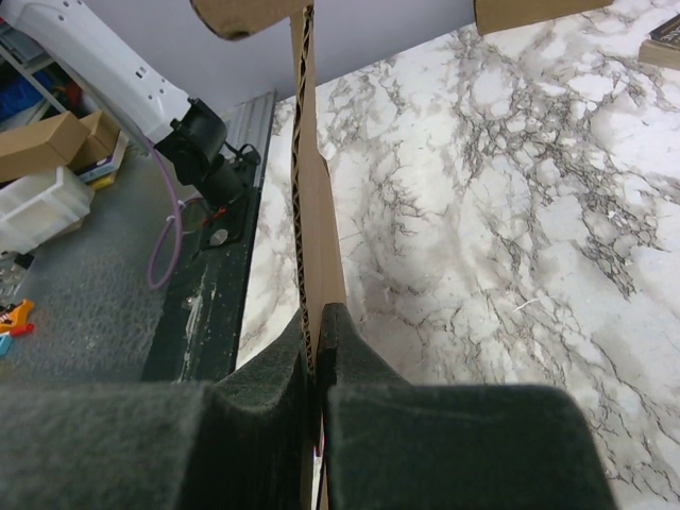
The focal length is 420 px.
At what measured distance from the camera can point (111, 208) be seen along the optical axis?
80.0 cm

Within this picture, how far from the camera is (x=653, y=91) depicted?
452mm

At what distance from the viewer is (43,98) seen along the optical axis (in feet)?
7.570

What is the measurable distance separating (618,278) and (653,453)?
137 millimetres

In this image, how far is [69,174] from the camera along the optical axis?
775mm

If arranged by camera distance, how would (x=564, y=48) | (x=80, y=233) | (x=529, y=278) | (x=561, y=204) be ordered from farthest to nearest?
(x=80, y=233) → (x=564, y=48) → (x=561, y=204) → (x=529, y=278)

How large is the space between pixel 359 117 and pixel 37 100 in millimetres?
2521

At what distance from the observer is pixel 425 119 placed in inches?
22.83

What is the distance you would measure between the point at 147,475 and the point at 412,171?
1.714 ft

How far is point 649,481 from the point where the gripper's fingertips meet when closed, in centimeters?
26.6

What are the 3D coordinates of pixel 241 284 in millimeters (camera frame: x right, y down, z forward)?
(-126, 34, 527)

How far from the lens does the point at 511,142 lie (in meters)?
0.488

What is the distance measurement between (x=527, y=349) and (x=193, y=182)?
46.1 centimetres

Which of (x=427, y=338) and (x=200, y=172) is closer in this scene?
(x=427, y=338)

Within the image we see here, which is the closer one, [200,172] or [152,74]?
[152,74]

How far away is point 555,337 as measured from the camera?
1.116ft

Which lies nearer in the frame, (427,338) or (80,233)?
(427,338)

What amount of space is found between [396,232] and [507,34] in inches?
15.34

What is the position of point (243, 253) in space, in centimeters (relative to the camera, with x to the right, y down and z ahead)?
(-13.1, -0.5, 56.0)

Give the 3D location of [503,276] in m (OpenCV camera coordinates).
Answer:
(0.151, 0.019, 0.391)

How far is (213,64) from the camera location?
77.9cm

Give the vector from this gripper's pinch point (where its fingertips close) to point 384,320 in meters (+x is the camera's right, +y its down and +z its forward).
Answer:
(0.048, 0.044, 0.264)

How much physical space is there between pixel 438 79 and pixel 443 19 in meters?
0.172

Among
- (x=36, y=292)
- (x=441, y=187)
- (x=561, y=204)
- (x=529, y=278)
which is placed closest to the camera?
(x=529, y=278)

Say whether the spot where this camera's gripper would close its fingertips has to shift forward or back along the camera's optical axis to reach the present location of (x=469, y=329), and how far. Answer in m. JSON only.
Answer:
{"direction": "forward", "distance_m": 0.224}

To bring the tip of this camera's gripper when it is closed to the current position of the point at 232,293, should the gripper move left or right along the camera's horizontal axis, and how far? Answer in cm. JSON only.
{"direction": "left", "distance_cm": 13.1}

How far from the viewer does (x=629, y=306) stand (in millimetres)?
331
